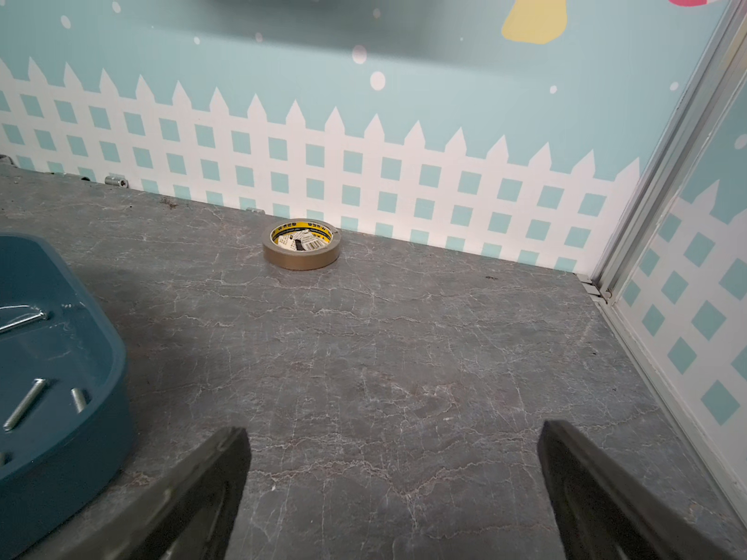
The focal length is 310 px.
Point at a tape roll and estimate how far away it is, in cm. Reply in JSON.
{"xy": [284, 257], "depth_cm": 38.5}
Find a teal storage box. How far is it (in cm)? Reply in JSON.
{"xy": [66, 450], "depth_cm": 14.4}
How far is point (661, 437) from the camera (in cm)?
26.4
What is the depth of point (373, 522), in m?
0.188
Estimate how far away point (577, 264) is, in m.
0.520
